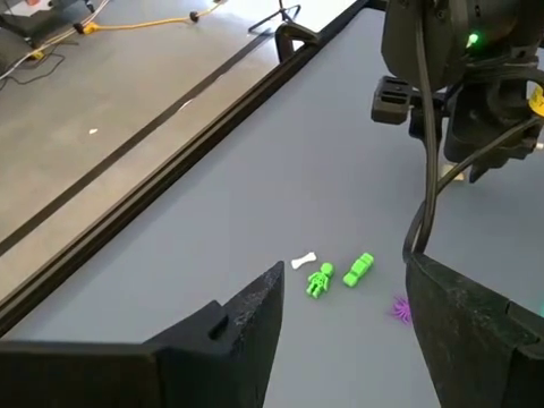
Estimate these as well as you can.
How far does the camera sit from point (241, 83) in centimetres? No need to be exact. Tell me briefly. -> Maybe 203 centimeters.
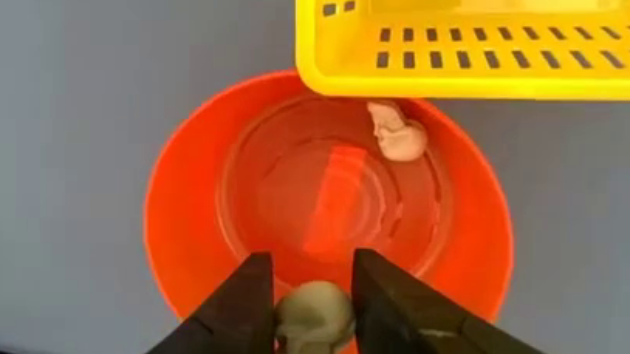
How far does the camera sit from point (299, 328) in centimetres? No need to be exact. Tell me briefly. -> Maybe 9 centimeters.
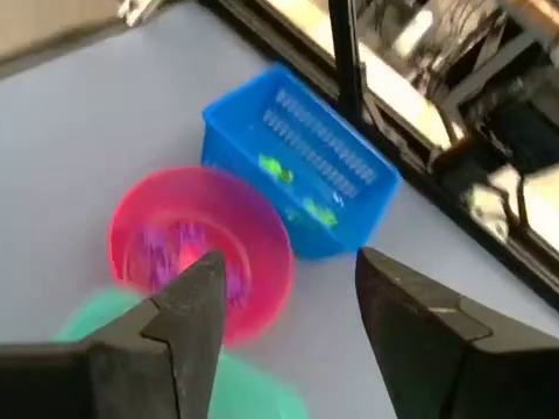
How far does the camera sit from point (44, 107) in centimetres? No need to be exact. Tell me briefly. -> Maybe 28 centimeters.
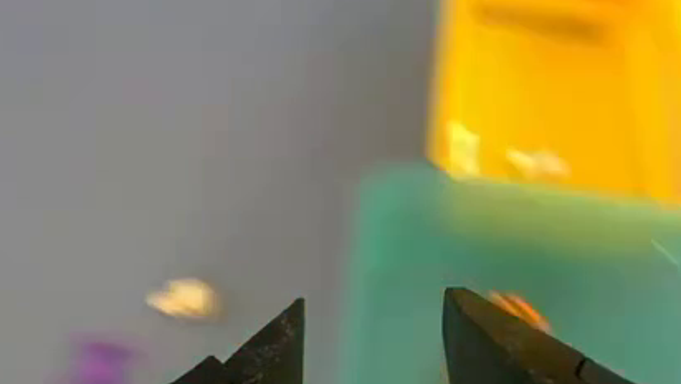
How far does the camera sit from point (599, 331) in centimetres? No need to be exact. Tell me briefly. -> Maybe 24 centimeters.
